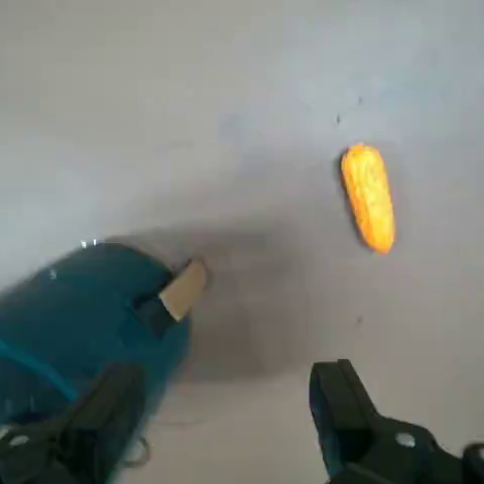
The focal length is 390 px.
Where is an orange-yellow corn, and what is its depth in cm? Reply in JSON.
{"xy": [363, 165], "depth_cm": 44.3}
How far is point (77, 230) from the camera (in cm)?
53.7
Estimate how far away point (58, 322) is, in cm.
34.1
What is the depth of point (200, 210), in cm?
51.5
